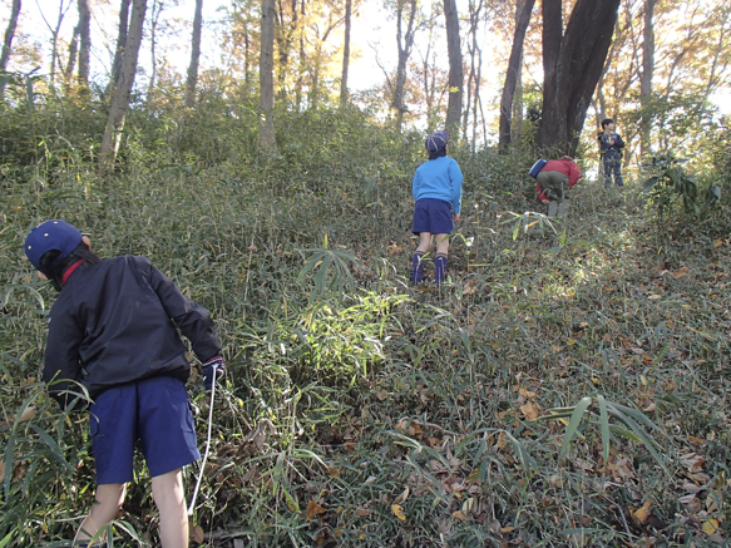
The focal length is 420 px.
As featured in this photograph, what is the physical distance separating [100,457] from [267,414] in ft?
3.24

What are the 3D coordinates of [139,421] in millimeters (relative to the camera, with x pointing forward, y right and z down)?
(2090, -1114, 730)

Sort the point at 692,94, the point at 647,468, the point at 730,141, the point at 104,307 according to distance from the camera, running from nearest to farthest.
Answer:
the point at 104,307, the point at 647,468, the point at 730,141, the point at 692,94

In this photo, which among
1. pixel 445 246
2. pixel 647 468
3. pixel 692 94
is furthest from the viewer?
pixel 692 94

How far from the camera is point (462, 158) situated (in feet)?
24.2

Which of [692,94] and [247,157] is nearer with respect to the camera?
[247,157]

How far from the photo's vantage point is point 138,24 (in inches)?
219

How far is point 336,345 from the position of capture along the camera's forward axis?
318cm

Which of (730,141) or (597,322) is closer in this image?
(597,322)

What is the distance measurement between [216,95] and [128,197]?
13.0ft

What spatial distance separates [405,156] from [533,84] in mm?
3490

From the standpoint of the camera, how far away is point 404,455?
109 inches

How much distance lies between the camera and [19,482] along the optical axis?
2.11 m

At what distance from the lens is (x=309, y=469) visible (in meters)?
2.63

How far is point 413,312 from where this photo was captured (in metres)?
3.83

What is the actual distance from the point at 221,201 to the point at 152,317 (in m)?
2.75

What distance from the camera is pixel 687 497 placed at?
8.13 feet

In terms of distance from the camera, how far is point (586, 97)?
7323 millimetres

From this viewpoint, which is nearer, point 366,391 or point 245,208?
point 366,391

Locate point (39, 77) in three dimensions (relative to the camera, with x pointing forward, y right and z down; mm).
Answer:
(3950, -3062, -1849)

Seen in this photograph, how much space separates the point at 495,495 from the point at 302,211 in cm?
375

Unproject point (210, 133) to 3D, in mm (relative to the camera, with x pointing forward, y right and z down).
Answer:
(6776, -2502, -2260)

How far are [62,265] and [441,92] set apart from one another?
27205 mm
